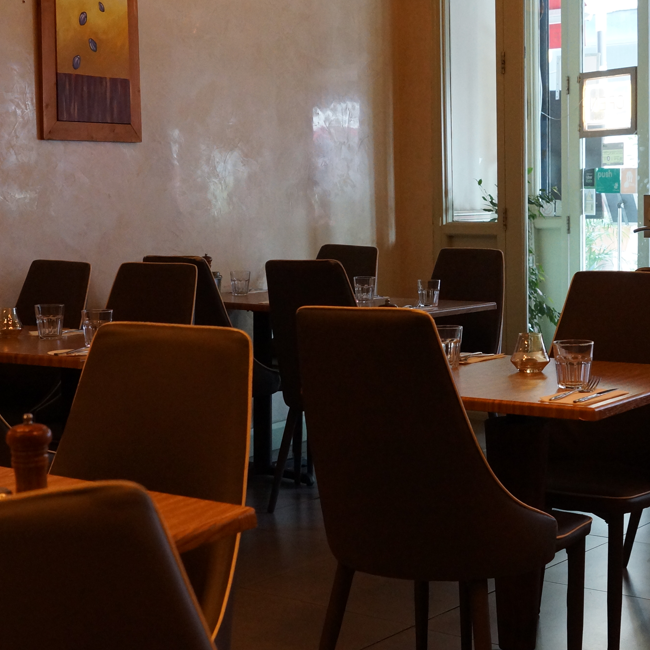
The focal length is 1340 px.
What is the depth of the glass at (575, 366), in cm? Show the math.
Edges: (573, 339), (573, 388)
Real span ~ 10.3 cm
Span in the image = 388 - 339 = 49 px
Depth = focal length * real span / span in the image = 1340 * 10.3 / 49 = 281.7 cm
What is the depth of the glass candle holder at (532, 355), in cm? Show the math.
Edges: (529, 330), (529, 374)
Real span ~ 10.9 cm
Span in the image = 374 - 330 = 44 px
Depth = focal length * real span / span in the image = 1340 * 10.9 / 44 = 332.0 cm
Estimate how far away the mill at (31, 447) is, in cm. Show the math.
Edges: (24, 414), (38, 489)
Real span ~ 10.4 cm
Span in the image = sqrt((38 - 24)**2 + (489 - 414)**2) = 76 px
Depth = focal length * real span / span in the image = 1340 * 10.4 / 76 = 183.4 cm
